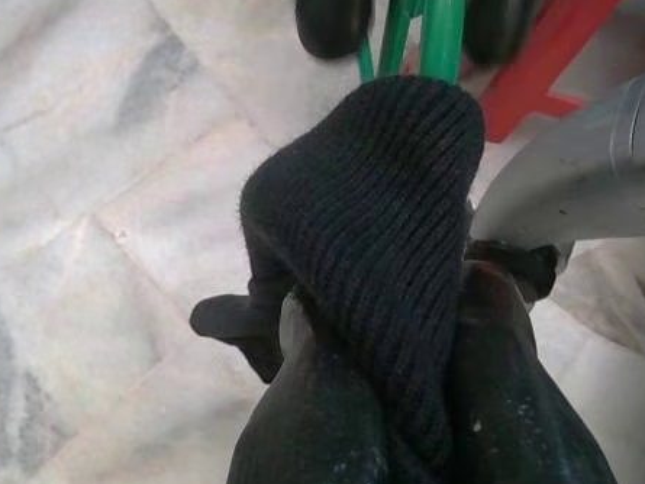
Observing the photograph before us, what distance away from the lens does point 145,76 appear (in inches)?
35.96

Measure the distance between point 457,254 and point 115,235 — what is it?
0.819m

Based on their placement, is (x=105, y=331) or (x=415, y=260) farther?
(x=105, y=331)

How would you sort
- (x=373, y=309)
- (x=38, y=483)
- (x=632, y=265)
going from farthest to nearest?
(x=632, y=265), (x=38, y=483), (x=373, y=309)

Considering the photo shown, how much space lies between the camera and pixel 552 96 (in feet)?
2.585

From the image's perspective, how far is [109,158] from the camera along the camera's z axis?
2.850 feet

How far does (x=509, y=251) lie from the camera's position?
446 mm

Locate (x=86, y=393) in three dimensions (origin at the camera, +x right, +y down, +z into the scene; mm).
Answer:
(-308, 199, 761)

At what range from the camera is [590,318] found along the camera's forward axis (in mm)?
836

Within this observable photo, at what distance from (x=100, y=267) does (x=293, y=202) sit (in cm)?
80.1

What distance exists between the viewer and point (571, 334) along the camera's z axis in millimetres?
828

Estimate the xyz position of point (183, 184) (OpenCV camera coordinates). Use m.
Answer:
(-0.201, -0.082, 0.859)

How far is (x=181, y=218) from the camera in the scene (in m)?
0.843

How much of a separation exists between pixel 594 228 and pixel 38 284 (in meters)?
0.717

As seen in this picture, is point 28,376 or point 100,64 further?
point 100,64

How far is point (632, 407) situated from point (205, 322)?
76.1cm

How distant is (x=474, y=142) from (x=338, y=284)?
0.093 ft

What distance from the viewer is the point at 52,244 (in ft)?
2.704

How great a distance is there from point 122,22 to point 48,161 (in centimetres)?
25.5

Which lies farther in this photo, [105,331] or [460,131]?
[105,331]

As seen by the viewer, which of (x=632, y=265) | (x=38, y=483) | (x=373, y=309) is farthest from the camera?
(x=632, y=265)

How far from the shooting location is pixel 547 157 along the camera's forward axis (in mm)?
371

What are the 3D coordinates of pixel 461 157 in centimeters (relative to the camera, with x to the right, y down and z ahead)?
(1.8, -1.1, 7.5)
